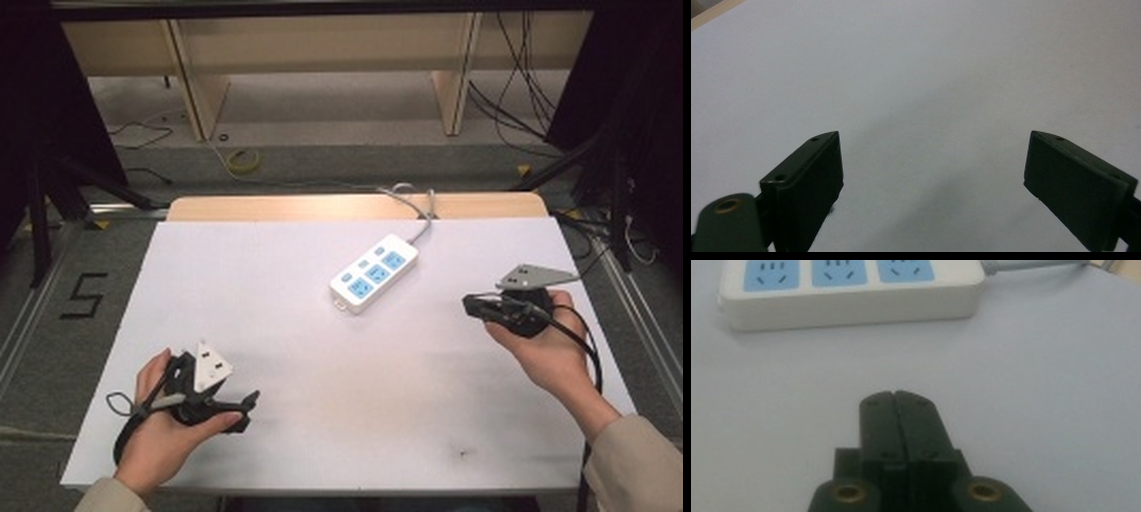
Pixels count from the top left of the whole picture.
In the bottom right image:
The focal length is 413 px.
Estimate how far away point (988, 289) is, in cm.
29.5
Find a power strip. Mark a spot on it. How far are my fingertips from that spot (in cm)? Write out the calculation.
Where the fingertips would meet: pixel (889, 422), depth ≈ 11.2 cm
Power strip: pixel (854, 274), depth ≈ 25.7 cm
Forward = object depth − fingertip depth = 25.7 − 11.2 = 14.5 cm
Right of the fingertips ≈ -1.0 cm
Down from the fingertips ≈ -8.4 cm
Straight-line distance = √(forward² + right² + down²) = √(14.5² + (-1.0)² + (-8.4)²) = 16.8 cm
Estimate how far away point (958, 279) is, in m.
0.254
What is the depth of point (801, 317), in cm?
26.1
